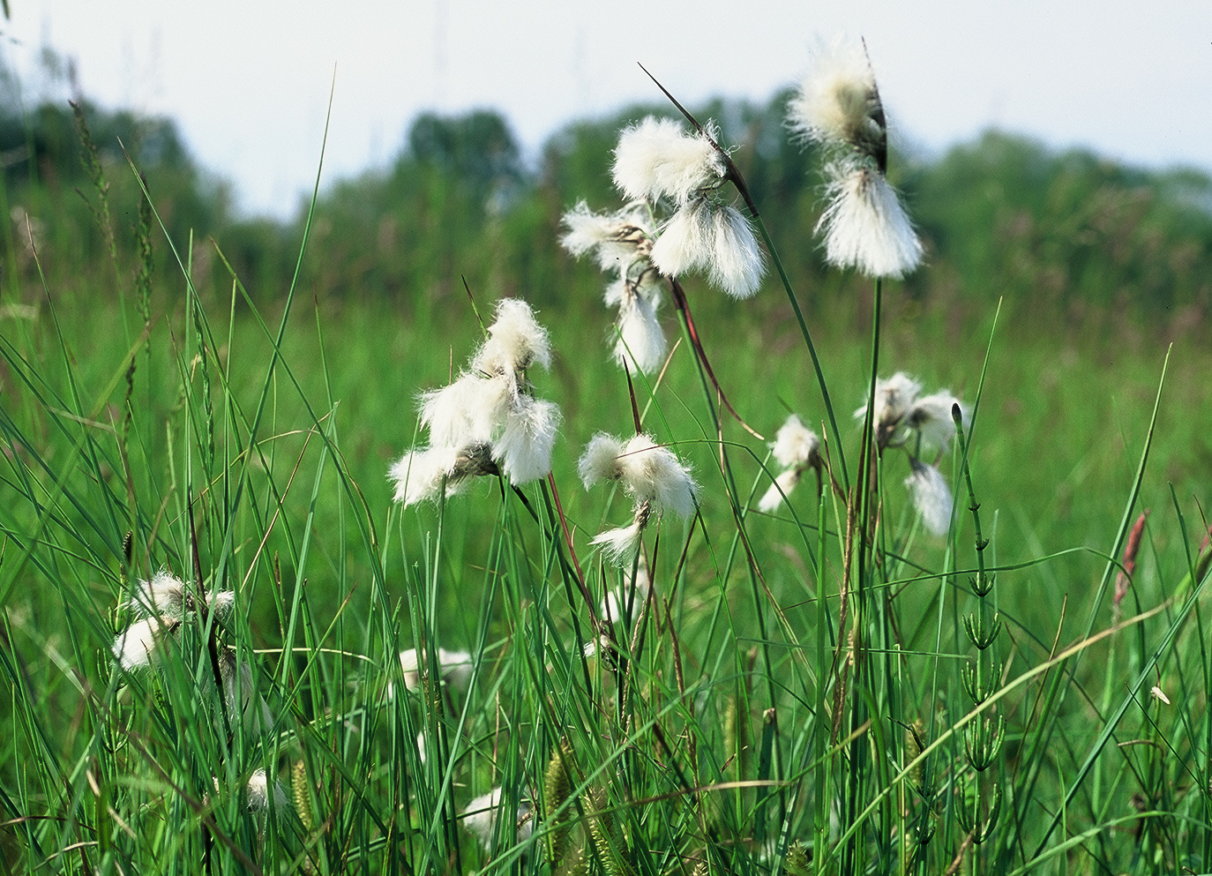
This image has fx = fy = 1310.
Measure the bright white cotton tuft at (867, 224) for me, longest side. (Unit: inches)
Roughly 1.6 in at its longest.

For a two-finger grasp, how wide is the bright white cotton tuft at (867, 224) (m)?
Probably around 0.027 m.

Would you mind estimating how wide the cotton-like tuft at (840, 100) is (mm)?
My estimate is 28 mm.

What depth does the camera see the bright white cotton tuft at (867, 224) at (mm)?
It's roughly 411 mm from the lens.

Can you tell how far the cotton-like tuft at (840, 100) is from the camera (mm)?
Depth: 398 mm.

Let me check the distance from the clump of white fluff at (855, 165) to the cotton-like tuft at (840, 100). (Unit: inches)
Around 1.1 in, point to point.

